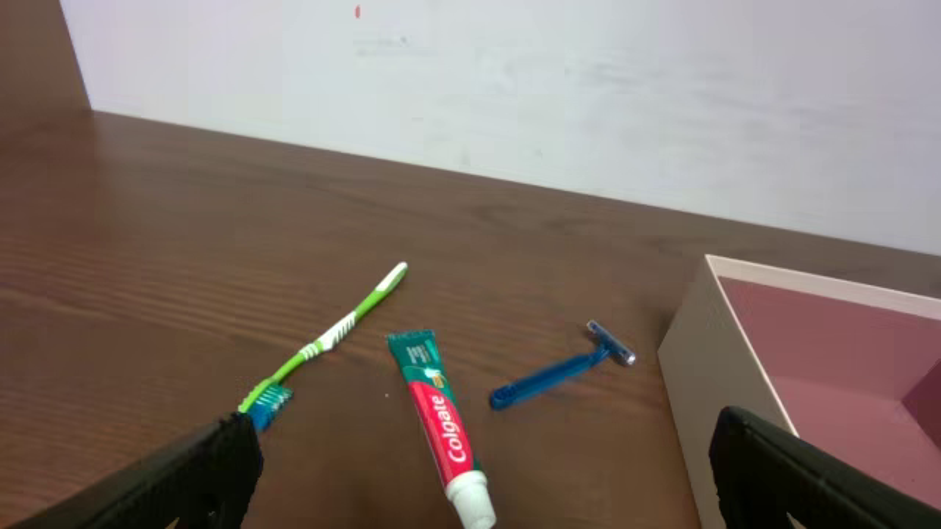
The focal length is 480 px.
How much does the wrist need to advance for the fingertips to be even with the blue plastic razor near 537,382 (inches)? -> 7.2 in
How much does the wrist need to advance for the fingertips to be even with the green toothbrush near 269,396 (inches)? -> 5.7 in
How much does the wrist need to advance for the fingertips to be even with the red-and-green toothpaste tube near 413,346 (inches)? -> 7.7 in
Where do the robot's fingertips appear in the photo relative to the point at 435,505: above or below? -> Above
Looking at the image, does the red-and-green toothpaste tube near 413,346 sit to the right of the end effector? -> Nope
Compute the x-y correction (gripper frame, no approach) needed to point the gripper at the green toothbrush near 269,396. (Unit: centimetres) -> Left: 12.0 cm; down: 11.9 cm
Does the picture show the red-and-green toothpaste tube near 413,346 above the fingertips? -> Yep
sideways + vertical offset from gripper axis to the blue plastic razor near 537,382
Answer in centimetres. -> Right: 4.2 cm; down: 13.9 cm
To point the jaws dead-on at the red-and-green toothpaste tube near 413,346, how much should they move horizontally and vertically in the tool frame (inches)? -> Left: 1.6 in; down: 4.7 in
